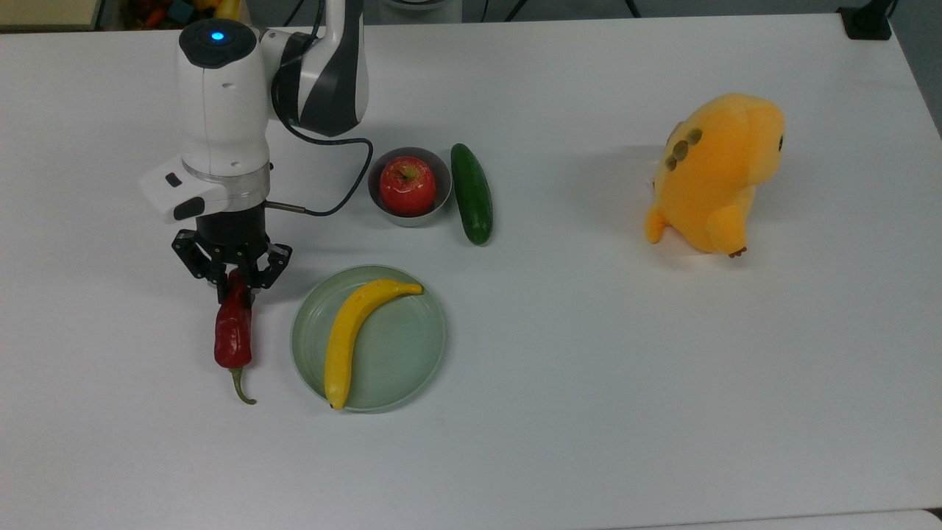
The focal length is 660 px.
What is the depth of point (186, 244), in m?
0.779
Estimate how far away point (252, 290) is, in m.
0.828
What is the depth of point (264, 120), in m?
0.661
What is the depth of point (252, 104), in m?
0.632
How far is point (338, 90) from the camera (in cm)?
68.9
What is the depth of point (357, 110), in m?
0.718
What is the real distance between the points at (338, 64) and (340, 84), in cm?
2.2
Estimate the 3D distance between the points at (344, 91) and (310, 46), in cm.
6.1
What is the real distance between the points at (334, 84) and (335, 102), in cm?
1.9
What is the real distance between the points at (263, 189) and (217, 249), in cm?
11.1
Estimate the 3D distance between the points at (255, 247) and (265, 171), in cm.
11.4
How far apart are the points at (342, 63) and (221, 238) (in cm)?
23.4
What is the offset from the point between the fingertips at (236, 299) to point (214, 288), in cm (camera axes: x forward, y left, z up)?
-2.3, 2.0, 1.5
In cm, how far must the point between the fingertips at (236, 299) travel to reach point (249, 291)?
3.4
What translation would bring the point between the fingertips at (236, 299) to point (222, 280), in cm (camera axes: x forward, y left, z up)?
-2.8, 0.7, 2.6
